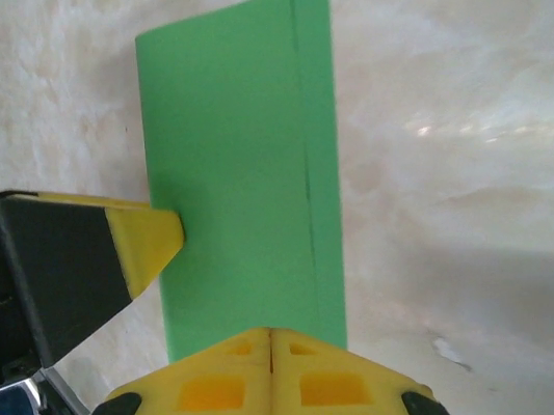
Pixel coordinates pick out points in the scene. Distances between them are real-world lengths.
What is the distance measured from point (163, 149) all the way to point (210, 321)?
8.2 centimetres

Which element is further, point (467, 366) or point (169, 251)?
point (169, 251)

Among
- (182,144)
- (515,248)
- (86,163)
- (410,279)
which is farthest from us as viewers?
(86,163)

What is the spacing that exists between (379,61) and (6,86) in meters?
0.414

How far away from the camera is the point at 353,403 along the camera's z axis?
0.073 metres

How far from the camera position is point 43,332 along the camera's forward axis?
133 mm

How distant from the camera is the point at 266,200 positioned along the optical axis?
0.155m

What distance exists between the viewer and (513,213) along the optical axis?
3.98 inches

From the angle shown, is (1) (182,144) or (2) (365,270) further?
(1) (182,144)

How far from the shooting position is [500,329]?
0.356 ft

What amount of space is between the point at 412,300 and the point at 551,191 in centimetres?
4.9

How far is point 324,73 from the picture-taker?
13.2 centimetres

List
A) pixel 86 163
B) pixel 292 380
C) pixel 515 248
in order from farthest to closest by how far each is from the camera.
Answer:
pixel 86 163 > pixel 515 248 > pixel 292 380

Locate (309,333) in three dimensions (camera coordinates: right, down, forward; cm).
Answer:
(1.2, 4.8, 15.6)

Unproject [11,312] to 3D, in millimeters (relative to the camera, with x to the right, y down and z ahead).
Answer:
(-89, 36, 135)

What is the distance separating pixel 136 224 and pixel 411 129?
0.334ft

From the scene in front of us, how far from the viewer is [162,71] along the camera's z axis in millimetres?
185

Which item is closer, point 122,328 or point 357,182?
point 357,182

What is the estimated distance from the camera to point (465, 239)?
11.1cm

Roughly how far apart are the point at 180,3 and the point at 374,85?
10.7cm

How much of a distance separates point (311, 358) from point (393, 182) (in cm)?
6.5

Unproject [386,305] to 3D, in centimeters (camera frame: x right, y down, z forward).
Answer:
(3.5, 3.1, 13.2)

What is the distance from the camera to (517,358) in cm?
10.7
